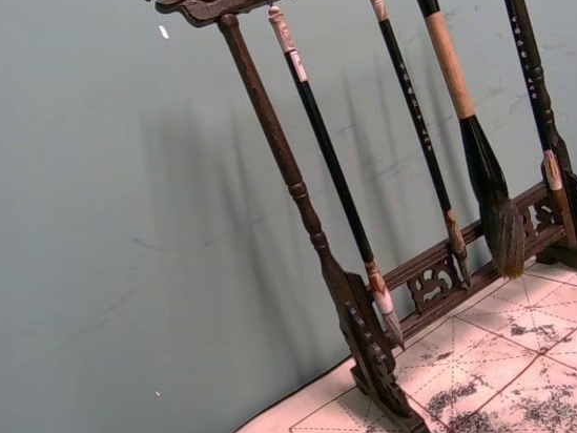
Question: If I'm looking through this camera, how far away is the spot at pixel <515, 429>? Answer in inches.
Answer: 10.8 in

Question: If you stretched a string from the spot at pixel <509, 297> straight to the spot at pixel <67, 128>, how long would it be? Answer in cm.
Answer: 40.7 cm

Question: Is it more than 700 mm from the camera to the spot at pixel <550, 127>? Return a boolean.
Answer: False

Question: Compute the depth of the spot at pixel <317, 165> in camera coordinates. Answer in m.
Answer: 0.378 m

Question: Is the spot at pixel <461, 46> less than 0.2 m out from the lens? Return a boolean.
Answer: False

